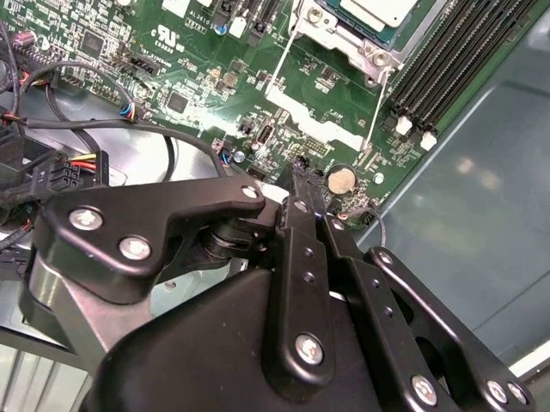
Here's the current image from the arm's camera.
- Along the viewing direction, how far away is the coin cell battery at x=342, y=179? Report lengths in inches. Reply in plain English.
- The depth of the coin cell battery at x=342, y=179 is 9.5 inches.
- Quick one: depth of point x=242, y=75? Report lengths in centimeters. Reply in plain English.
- Measured from the camera, point x=242, y=75 is 21.2 centimeters away.
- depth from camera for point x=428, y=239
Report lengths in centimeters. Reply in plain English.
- The camera sees point x=428, y=239 at a depth of 20.2 centimeters.
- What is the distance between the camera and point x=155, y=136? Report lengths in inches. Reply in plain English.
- Seen from the camera, point x=155, y=136 lies at a depth of 9.6 inches.
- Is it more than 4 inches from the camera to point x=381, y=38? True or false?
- True.
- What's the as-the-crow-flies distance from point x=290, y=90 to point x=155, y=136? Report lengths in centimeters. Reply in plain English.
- The 3D distance between point x=290, y=90 and point x=155, y=136 comes to 10.2 centimeters.
